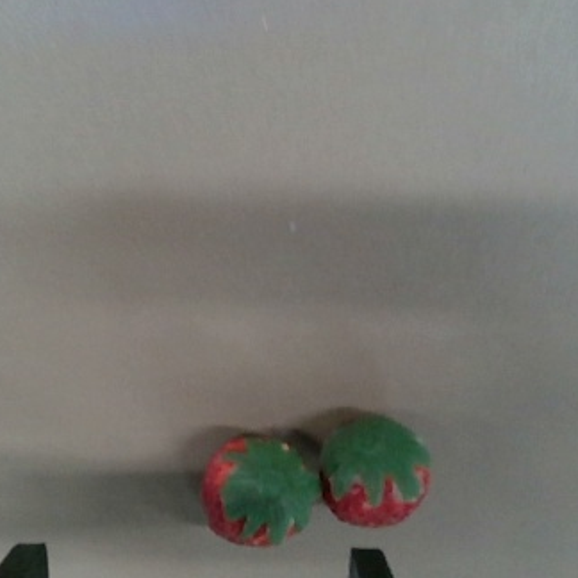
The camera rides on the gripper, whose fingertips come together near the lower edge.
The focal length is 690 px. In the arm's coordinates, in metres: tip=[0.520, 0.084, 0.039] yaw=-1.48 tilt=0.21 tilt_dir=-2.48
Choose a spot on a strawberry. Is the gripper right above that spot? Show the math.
Strawberry: pixel (257, 489)
Going straight down, the gripper lands at: (194, 490)
Offset right in the picture ≈ 0.016 m
Offset up in the picture ≈ 0.010 m
Picture right, in the arm's axes = (cos(yaw), sin(yaw)) = (cos(-1.48), sin(-1.48)) = (0.091, -0.996)
Picture up, in the arm's axes = (-sin(yaw), cos(yaw)) = (0.996, 0.091)
Move = offset right × picture right + offset up × picture up = 0.016 × (0.091, -0.996) + 0.010 × (0.996, 0.091) = (0.011, -0.015) m
Target = tip + move = (0.520, 0.084) + (0.011, -0.015) = (0.531, 0.069) m
Length of the move = √(0.011² + (-0.015)²) = 0.019 m
Lined up (within 0.02 m)? 0.019 < 0.02, so yes
